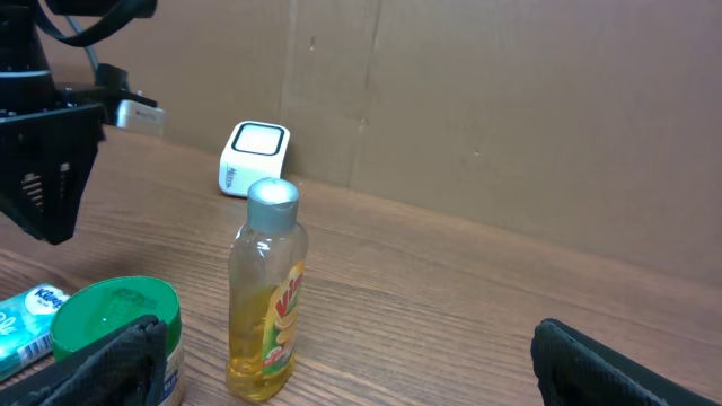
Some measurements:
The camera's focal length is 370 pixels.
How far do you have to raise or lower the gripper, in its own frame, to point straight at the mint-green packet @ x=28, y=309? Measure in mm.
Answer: Shift 119 millimeters down.
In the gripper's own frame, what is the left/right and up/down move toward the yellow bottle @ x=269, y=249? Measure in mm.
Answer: Go 54 millimeters left and 48 millimeters down.
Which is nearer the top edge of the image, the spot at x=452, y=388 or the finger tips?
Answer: The finger tips are nearer the top of the image than the spot at x=452, y=388.
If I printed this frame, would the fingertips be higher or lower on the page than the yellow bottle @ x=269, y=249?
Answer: In the frame, the fingertips appear lower than the yellow bottle @ x=269, y=249.
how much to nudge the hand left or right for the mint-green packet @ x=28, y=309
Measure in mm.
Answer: Estimate: 252 millimeters left.
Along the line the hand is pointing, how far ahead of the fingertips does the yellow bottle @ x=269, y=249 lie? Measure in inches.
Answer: About 4.6 inches, forward only.
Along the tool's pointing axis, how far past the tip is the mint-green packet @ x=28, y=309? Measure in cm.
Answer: It's 14.4 centimeters.
